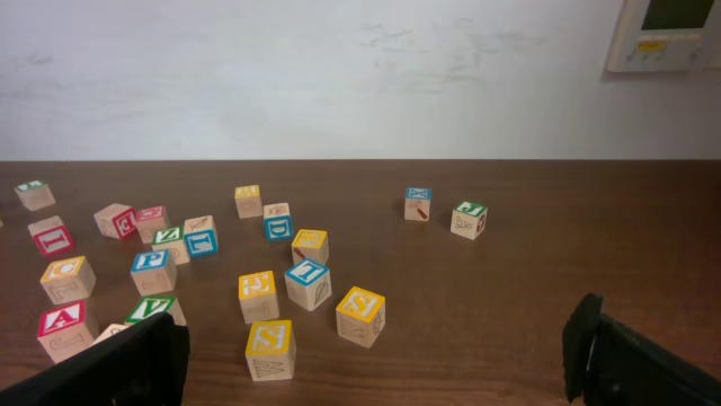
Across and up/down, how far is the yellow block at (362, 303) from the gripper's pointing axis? right 0.003 m / down 0.126 m
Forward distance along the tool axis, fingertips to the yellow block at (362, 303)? 0.162 m
